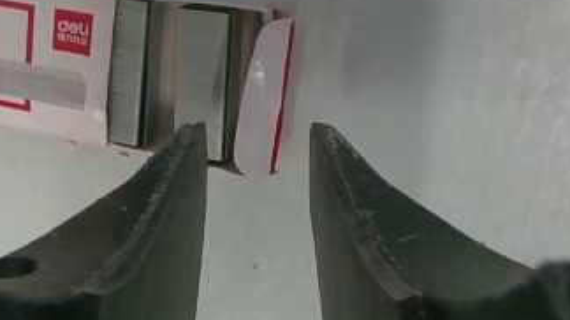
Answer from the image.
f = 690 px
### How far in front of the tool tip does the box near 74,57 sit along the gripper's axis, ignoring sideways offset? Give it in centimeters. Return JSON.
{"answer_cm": 2.4}

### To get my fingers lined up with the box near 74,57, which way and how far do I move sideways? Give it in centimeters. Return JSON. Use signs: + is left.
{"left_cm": 4.4}

